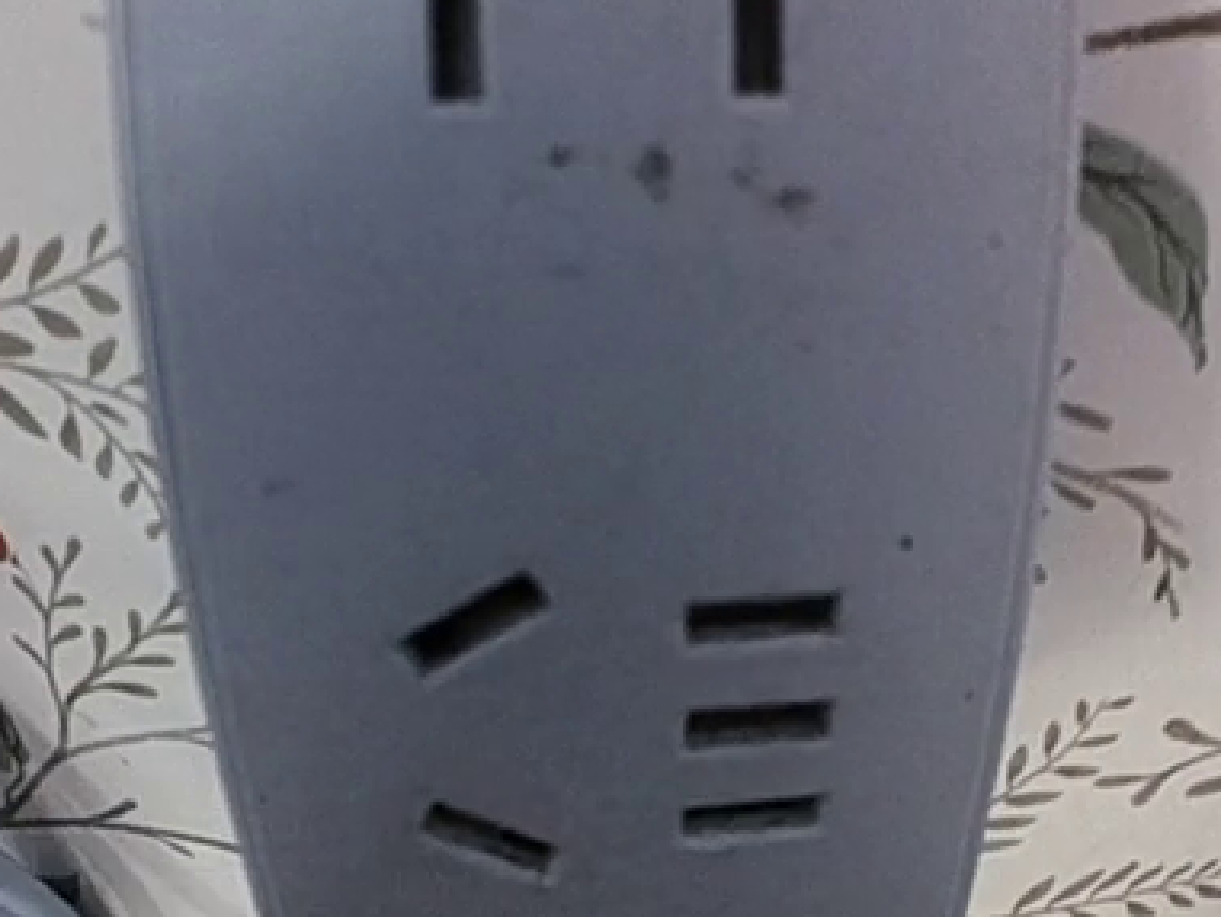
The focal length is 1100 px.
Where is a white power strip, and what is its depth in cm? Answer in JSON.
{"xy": [594, 24], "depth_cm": 4.2}
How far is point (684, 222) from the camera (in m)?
0.045
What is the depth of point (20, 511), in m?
0.111
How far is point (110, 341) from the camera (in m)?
0.099
